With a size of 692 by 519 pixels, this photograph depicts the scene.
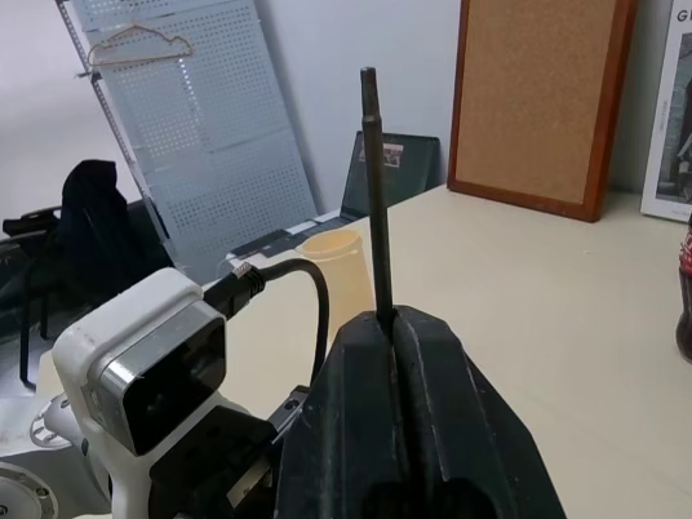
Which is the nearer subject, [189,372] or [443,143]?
[189,372]

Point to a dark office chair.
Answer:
(89,235)

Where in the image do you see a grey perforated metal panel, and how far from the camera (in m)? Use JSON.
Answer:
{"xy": [185, 114], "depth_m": 1.392}

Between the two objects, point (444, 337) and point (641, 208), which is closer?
point (444, 337)

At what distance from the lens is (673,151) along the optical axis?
0.57 m

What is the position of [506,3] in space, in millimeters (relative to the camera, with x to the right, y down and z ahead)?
(211, -337, 682)

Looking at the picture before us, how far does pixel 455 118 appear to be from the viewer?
800mm

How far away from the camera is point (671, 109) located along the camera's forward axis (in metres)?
0.56

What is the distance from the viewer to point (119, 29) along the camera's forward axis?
127.2 centimetres

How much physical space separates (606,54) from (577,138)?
9.5 centimetres

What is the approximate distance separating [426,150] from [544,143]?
1.194 feet

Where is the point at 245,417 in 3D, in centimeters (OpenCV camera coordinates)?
(-3.5, 5.6, 17.5)

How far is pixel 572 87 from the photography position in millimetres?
620

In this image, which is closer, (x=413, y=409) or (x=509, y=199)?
(x=413, y=409)

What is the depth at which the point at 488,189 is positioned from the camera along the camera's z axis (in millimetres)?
761

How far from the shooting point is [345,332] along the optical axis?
0.08 m

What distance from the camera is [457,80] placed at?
78.1cm

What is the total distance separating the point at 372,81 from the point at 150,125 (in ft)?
4.64

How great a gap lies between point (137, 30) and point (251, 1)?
304 millimetres
